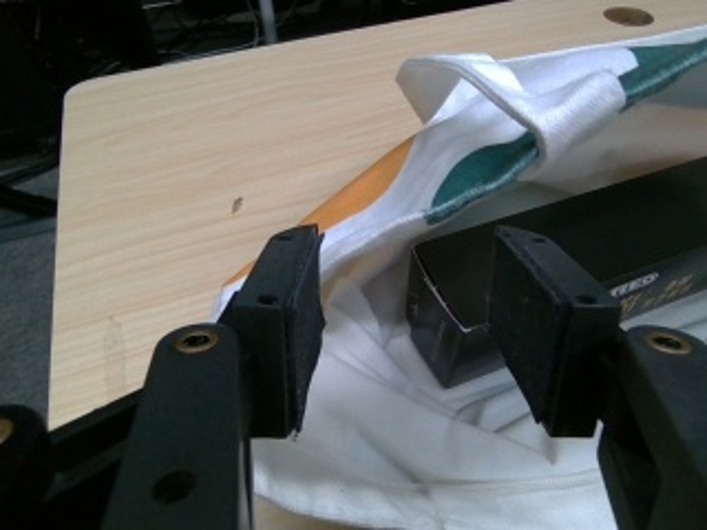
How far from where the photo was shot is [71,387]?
23.6cm

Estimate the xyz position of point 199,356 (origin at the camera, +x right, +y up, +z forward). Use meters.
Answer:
(-0.022, -0.013, 0.070)

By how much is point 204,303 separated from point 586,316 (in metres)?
0.23

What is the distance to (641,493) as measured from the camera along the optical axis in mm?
66

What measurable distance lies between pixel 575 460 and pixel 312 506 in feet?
0.33

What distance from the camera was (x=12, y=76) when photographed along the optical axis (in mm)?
1241

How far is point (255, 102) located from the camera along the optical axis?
399mm

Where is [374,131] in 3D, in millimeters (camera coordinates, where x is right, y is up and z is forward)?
(17, 102, 366)

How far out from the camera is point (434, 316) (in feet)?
0.66

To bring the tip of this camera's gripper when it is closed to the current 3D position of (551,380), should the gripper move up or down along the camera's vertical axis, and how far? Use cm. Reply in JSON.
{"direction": "down", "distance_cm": 2.5}

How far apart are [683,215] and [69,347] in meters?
0.31

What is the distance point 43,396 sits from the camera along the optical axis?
913 mm

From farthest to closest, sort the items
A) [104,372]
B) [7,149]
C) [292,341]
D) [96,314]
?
[7,149], [96,314], [104,372], [292,341]

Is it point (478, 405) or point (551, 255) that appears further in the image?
point (478, 405)

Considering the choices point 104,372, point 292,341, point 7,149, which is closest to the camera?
point 292,341

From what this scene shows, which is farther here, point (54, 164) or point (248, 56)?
point (54, 164)

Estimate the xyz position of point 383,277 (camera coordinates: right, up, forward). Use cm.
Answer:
(1.5, -0.6, 23.2)

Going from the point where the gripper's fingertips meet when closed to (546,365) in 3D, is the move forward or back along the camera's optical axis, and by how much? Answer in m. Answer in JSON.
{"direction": "back", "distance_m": 0.026}

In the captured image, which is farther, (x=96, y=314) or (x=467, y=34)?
(x=467, y=34)

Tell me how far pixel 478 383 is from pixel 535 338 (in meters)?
0.14

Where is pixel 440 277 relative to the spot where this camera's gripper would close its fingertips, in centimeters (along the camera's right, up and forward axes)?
(2.7, -1.0, 9.1)

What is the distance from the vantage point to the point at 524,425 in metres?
0.20

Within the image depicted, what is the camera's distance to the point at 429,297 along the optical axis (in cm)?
19.9

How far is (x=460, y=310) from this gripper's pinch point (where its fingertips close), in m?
0.09

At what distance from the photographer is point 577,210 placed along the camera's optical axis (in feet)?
0.71

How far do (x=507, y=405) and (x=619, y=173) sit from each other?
0.15 m

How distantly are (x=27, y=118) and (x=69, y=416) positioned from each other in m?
1.40
